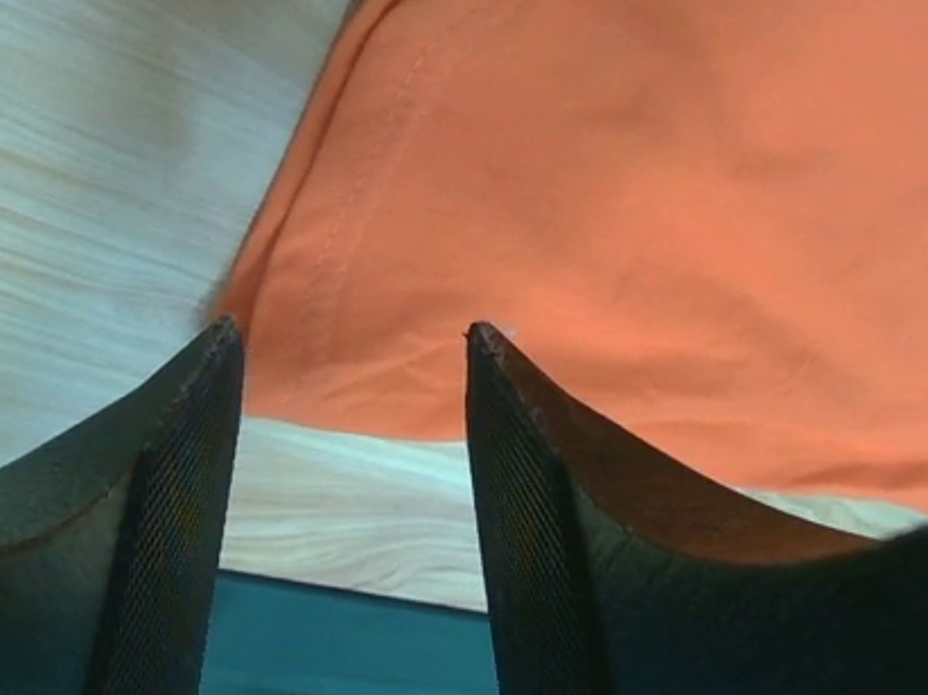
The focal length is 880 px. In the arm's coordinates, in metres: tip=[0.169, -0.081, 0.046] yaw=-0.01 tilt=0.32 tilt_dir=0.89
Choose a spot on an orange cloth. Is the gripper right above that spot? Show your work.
Orange cloth: at (696, 109)
Spot straight below the gripper: (315, 216)
Gap right in the image ~ 0.080 m
Gap up in the image ~ 0.017 m
Image right, in the arm's axes = (cos(yaw), sin(yaw)) = (cos(-0.01), sin(-0.01)) = (1.000, -0.010)
Image up, in the arm's axes = (-sin(yaw), cos(yaw)) = (0.010, 1.000)
Move = gap right * image right + gap up * image up = 0.080 * (1.000, -0.010) + 0.017 * (0.010, 1.000) = (0.080, 0.016) m
Goal = tip + move = (0.169, -0.081) + (0.080, 0.016) = (0.249, -0.065) m
Length of the move = sqrt(0.080**2 + 0.016**2) = 0.082 m
Lined up (within 0.02 m)? 0.082 >= 0.02, so no
